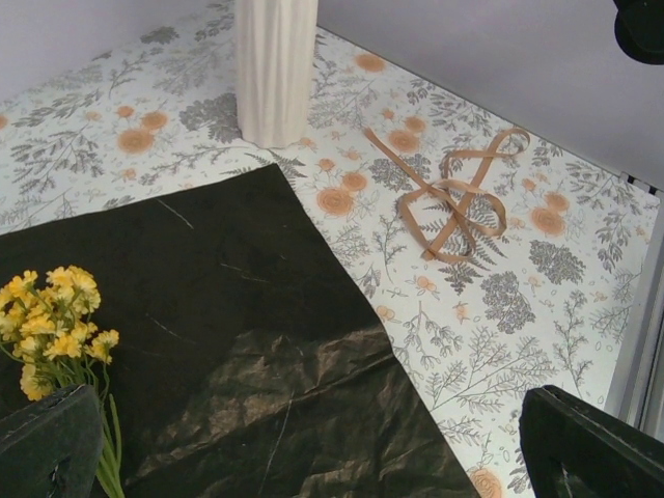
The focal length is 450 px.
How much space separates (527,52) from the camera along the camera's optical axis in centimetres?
64.9

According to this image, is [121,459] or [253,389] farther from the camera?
[253,389]

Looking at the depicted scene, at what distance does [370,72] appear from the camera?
66.0 centimetres

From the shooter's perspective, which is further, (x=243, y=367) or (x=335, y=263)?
(x=335, y=263)

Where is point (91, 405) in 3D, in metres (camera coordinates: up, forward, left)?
(-0.032, 0.089, 0.049)

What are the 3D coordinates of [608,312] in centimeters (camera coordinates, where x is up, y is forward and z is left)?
(-6.5, 47.4, -28.2)

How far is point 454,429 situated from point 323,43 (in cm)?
57.1

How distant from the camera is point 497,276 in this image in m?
0.476

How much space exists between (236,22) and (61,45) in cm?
26.5

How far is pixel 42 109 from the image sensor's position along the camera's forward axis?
503 mm

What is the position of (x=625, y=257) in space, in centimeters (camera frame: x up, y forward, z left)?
(-1.0, 52.5, -33.0)

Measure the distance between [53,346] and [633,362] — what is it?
1.662ft

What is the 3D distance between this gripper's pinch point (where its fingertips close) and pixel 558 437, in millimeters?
47

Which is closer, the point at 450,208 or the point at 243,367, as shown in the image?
the point at 243,367

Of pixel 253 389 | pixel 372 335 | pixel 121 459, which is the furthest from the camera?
pixel 372 335

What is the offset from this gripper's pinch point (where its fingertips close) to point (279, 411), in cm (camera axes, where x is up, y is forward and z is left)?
(-9.4, 25.8, 3.8)

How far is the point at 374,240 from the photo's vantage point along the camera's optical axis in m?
0.475

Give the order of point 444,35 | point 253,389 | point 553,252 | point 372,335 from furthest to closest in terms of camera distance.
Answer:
point 444,35 > point 553,252 > point 372,335 > point 253,389

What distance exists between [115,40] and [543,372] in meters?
0.651

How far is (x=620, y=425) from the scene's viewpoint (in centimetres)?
7.6

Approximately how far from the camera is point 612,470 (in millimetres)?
71

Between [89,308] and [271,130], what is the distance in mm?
265

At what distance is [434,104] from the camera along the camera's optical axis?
638 millimetres

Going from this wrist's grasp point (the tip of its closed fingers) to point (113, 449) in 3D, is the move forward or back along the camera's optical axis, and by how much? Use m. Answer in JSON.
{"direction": "forward", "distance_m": 0.214}

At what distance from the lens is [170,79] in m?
0.575

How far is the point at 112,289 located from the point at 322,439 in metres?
0.221

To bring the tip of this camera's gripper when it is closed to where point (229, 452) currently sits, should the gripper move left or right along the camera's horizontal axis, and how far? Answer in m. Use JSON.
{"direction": "left", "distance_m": 0.072}
